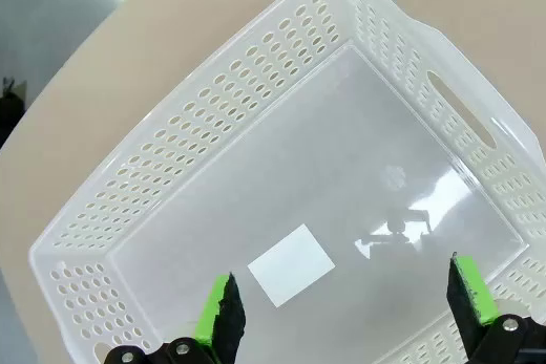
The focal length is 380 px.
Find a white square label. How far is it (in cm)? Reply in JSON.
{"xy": [290, 264], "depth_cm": 24.5}
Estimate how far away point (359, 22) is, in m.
0.23
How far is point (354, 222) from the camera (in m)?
0.24
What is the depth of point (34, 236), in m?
0.29
